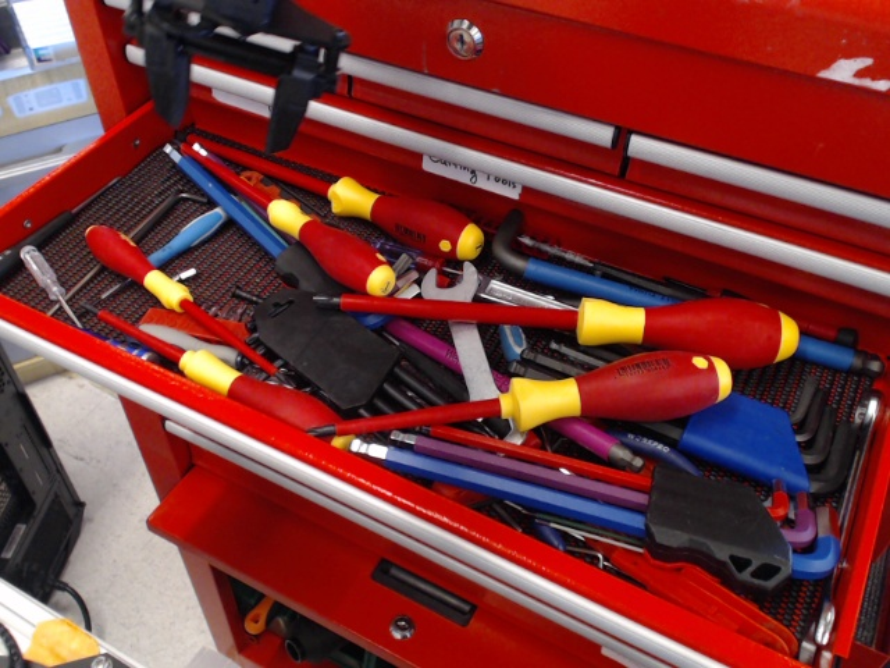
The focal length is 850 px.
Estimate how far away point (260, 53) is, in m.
0.398
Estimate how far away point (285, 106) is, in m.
0.405
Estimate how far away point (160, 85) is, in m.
0.400
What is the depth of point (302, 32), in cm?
38.7
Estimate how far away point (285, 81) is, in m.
0.394
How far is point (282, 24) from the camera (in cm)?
38.6
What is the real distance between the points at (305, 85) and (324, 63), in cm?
1.5
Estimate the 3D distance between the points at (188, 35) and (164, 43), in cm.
1.3
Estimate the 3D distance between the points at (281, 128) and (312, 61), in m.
0.037
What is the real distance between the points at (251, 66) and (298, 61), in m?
0.023
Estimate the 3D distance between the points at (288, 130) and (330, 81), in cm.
3.2
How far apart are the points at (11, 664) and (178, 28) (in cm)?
27.6
